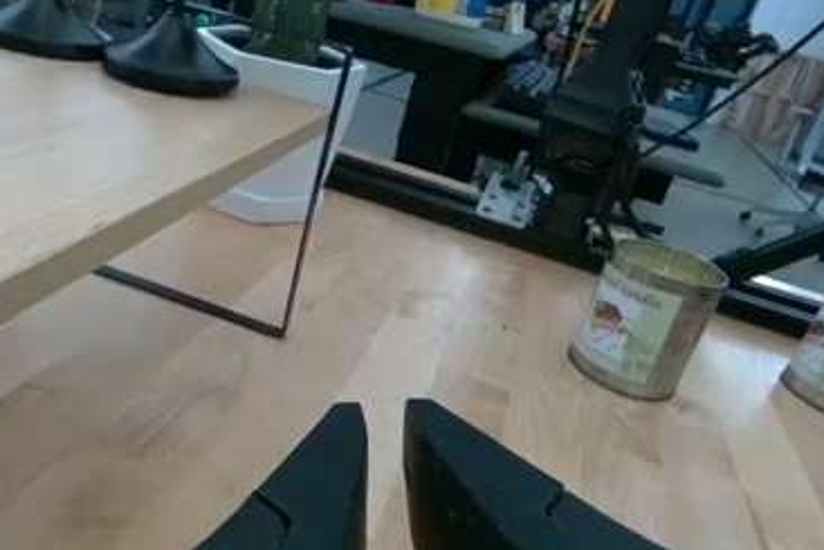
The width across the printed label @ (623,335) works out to 4.9 centimeters.
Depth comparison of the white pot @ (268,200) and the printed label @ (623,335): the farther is the white pot.
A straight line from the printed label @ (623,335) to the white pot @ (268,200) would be 30.0 centimeters long.
